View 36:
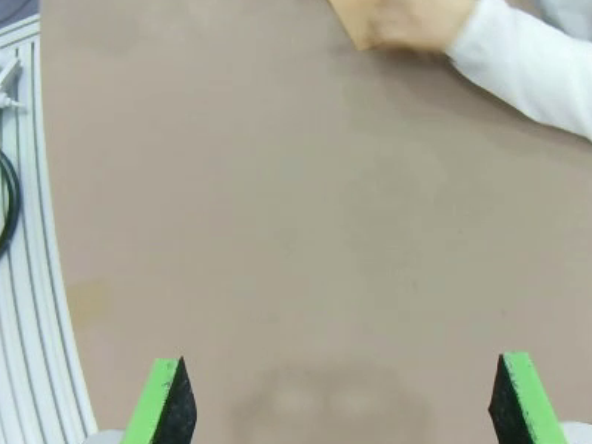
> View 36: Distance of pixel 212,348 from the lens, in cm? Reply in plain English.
Around 46.8 cm.
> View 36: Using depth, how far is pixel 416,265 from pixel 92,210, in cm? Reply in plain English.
It comes to 31.9 cm.
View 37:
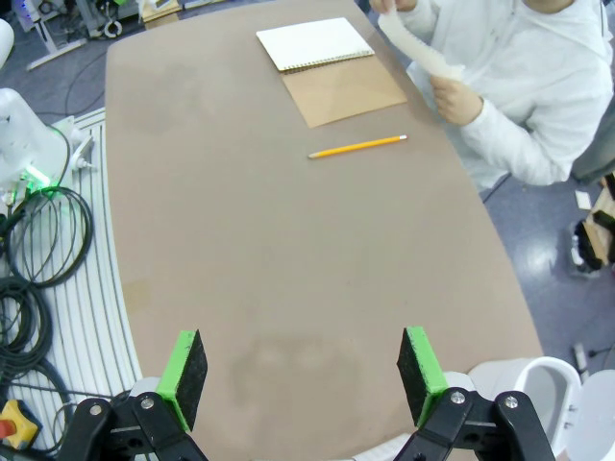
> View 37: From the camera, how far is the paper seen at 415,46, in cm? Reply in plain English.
Somewhere near 49.1 cm.
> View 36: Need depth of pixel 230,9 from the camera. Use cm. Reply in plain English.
About 58.7 cm from the camera.
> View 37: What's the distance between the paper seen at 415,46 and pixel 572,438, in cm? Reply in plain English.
They're about 62.1 cm apart.
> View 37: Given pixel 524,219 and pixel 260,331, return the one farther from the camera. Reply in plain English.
Looks like pixel 524,219.
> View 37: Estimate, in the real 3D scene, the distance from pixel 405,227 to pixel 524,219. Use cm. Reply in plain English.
About 149.8 cm apart.
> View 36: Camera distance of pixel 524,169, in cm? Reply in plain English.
51.6 cm from the camera.
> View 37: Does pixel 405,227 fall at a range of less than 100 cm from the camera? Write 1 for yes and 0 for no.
1
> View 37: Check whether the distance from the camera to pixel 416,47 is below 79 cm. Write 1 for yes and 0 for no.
1
